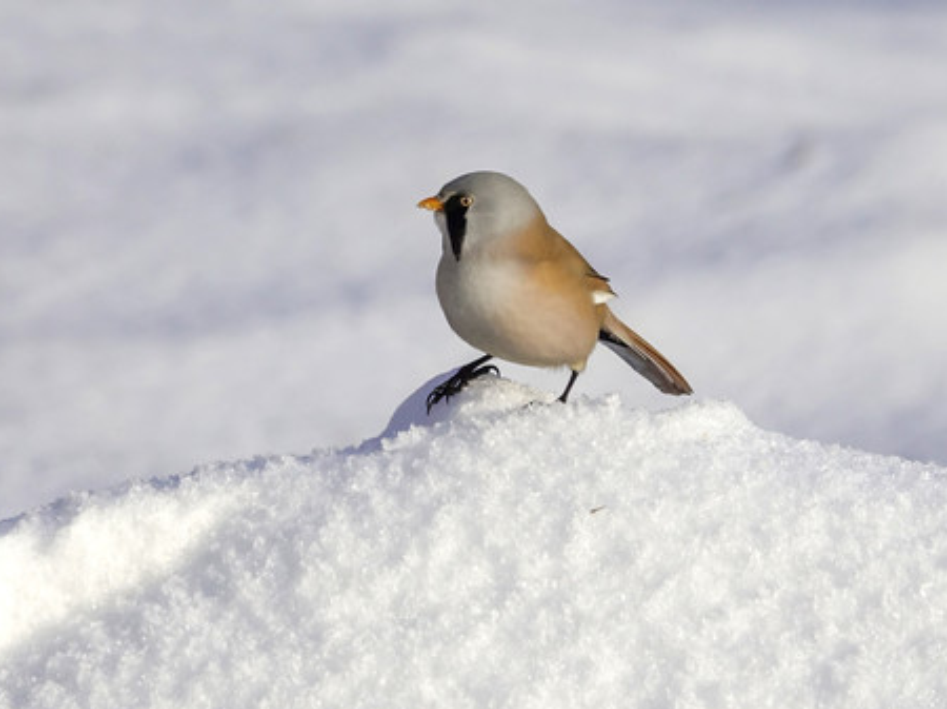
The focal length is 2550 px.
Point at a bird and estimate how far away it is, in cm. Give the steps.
Pixel: (525, 289)
Endpoints: (426, 198), (684, 394)
Size in the image = sqrt((684 - 426)^2 + (394 - 198)^2) = 324 px
Actual size: about 10.5 cm
Distance = focal length * actual size / size in the image = 2550 * 10.5 / 324 = 82.6 cm
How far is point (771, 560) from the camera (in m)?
0.73
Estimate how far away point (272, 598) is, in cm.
72.1
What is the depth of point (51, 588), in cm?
74.0
